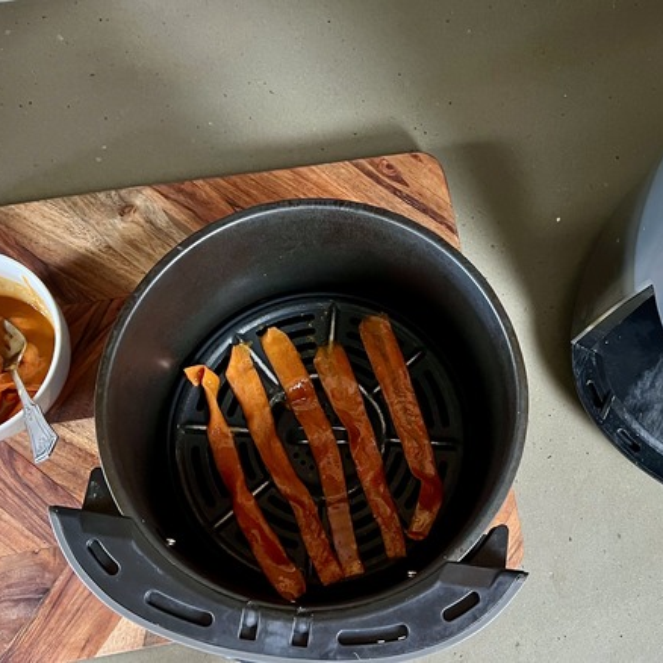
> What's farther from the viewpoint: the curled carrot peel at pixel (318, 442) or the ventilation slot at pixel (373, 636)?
curled carrot peel
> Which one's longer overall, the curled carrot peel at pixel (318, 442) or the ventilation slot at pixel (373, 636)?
curled carrot peel
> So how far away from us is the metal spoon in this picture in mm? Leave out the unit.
668
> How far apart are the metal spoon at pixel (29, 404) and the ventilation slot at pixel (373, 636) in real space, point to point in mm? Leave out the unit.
240
